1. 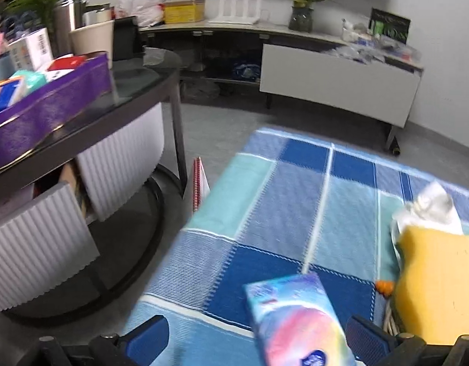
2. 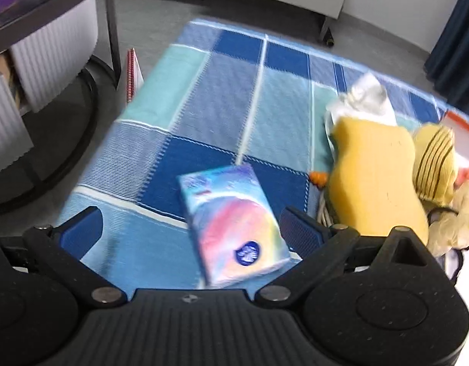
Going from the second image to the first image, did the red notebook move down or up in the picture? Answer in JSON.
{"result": "down"}

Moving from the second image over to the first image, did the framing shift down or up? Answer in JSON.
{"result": "up"}

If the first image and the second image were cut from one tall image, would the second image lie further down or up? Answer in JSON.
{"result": "down"}

